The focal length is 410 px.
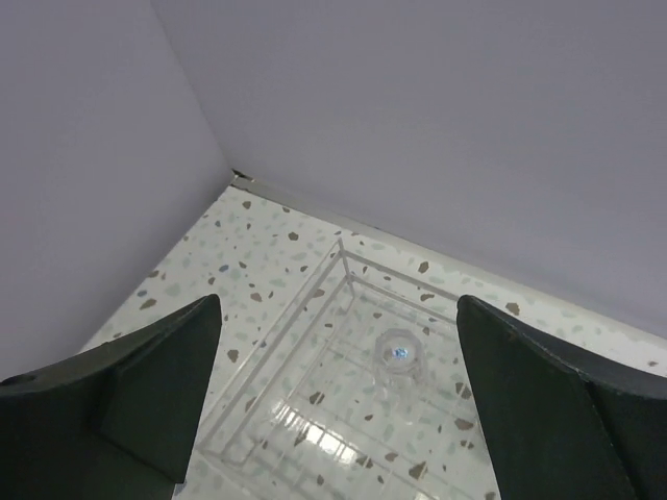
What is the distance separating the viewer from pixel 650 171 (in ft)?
1.149

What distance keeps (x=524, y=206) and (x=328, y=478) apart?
1.219 feet

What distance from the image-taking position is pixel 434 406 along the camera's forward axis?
1.548 feet

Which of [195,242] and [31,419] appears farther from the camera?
[195,242]

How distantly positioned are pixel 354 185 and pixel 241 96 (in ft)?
0.680

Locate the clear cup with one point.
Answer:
(398,355)

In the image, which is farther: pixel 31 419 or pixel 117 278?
pixel 117 278

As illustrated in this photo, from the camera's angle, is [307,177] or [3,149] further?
[307,177]

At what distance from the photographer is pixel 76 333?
2.007 feet

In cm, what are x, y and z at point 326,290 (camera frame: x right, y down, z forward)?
(-2.1, 4.8, 58.2)

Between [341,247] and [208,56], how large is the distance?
1.078ft

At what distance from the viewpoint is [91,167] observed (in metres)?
0.549

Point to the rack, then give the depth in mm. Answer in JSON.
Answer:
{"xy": [273, 345], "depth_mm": 546}

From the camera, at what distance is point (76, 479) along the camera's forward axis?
7.3 cm

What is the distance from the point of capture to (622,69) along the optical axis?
0.304 meters

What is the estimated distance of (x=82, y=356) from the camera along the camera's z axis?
9.2 centimetres

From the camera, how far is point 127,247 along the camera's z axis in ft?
2.101

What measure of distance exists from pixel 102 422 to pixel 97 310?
0.647 m

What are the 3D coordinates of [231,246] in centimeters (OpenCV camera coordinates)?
(-17.5, -1.6, 65.5)
